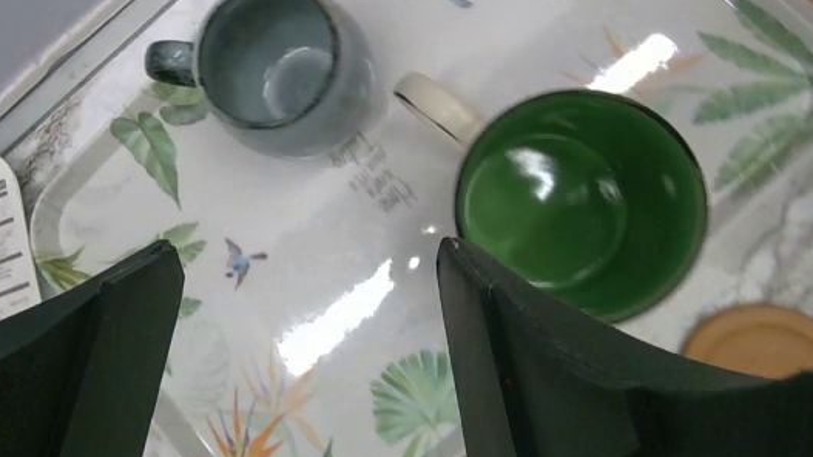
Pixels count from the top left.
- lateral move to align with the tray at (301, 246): left 0.6 inches
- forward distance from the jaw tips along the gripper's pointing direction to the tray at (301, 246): 5.3 inches
